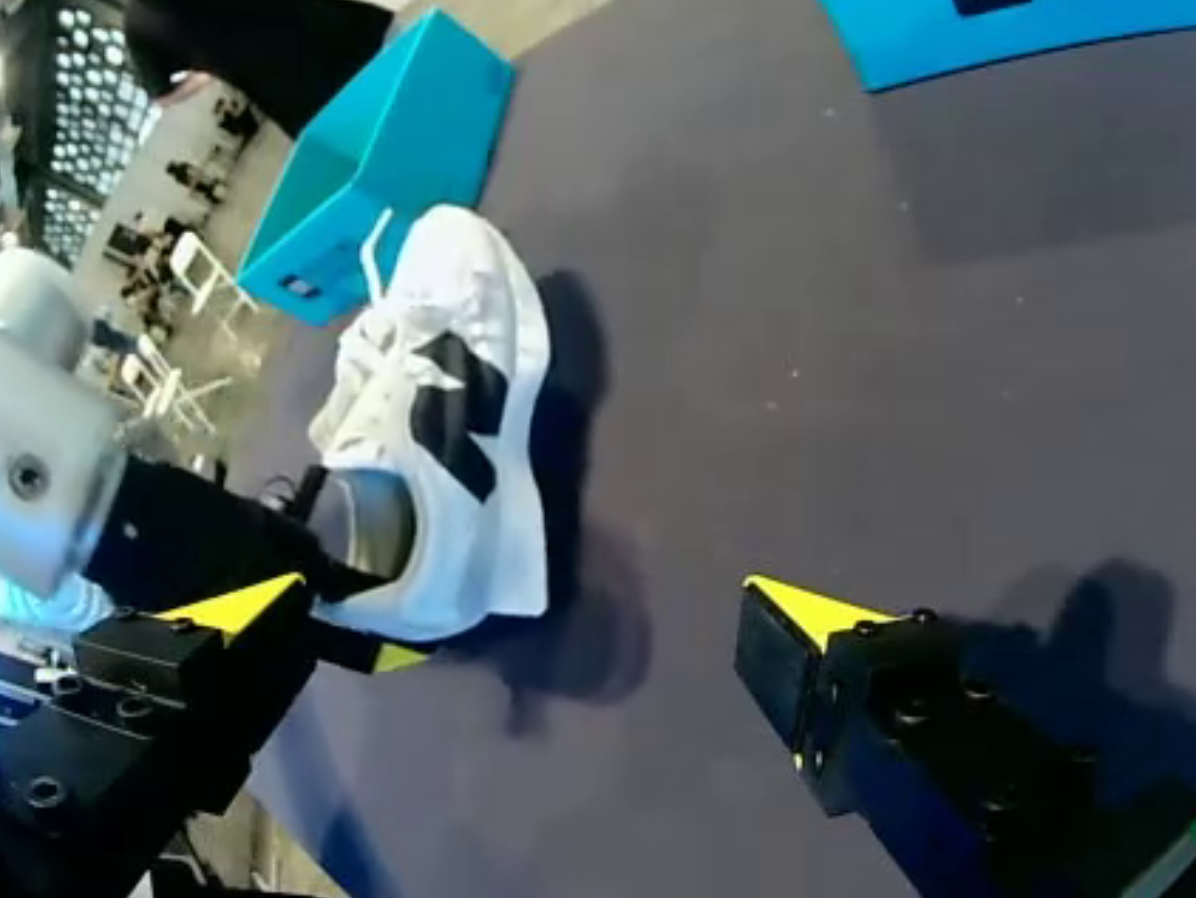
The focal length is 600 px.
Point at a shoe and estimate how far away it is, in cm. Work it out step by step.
Pixel: (446, 355)
Endpoints: (313, 423), (528, 426)
Span in the image = √((528 - 313)² + (426 - 423)²) = 215 px
Physical span ≈ 12.7 cm
Distance from the camera = focal length × physical span / span in the image = 600 × 12.7 / 215 = 35.4 cm
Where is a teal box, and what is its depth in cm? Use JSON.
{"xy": [409, 134], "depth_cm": 57.5}
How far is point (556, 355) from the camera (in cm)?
44.4
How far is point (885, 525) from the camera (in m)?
0.235
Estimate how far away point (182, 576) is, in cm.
20.2
